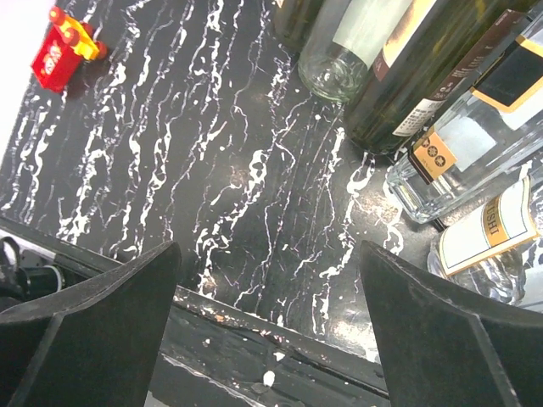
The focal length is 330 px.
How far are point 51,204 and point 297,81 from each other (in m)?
0.460

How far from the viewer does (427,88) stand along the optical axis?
27.2cm

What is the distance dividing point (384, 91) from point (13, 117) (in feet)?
2.312

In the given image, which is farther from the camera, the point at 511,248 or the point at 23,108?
the point at 23,108

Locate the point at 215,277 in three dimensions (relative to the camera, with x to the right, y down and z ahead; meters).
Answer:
(-0.072, 0.091, 0.429)

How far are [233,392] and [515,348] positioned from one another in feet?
1.321

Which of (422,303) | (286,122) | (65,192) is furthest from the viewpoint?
(65,192)

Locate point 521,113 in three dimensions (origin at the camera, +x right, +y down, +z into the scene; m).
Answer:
(0.164, -0.062, 0.216)

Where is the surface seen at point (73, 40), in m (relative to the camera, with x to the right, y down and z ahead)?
(-0.319, -0.268, 0.528)

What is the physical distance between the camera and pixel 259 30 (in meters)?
0.469

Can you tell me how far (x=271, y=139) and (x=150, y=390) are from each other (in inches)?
14.40

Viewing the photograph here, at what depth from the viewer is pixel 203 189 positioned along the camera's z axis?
0.457 m

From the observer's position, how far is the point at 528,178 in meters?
0.223

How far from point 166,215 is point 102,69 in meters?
0.308

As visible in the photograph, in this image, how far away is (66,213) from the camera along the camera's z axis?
54.7cm

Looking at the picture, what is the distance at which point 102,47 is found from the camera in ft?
1.866

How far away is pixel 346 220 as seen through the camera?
1.248ft

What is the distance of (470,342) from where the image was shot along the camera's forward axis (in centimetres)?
6.7

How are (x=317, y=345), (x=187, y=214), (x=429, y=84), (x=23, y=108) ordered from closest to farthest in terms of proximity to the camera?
(x=429, y=84) < (x=317, y=345) < (x=187, y=214) < (x=23, y=108)

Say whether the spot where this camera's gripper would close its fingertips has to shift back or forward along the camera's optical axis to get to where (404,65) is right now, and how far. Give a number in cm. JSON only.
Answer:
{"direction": "forward", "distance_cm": 12.1}

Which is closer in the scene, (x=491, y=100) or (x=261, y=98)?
(x=491, y=100)

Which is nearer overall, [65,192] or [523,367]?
[523,367]

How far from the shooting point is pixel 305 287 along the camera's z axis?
15.14 inches

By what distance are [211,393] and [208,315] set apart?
0.092 m

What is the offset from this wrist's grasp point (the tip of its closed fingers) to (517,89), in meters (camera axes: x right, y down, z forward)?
(0.160, -0.096, 0.063)

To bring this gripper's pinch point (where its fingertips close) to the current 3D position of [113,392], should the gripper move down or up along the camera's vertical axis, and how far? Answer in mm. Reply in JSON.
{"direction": "down", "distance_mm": 30}

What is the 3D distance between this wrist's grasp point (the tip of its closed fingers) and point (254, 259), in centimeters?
26.9
